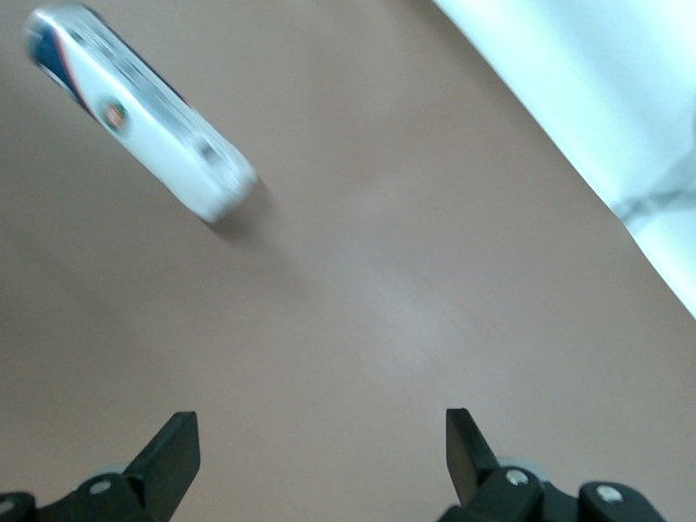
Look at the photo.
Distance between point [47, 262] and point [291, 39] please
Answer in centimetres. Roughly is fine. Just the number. 35
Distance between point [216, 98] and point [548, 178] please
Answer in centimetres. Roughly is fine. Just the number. 39
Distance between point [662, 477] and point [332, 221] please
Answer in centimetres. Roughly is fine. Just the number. 53
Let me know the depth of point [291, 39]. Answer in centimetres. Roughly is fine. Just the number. 45
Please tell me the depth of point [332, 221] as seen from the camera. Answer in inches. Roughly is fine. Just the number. 18
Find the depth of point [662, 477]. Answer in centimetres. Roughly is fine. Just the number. 53
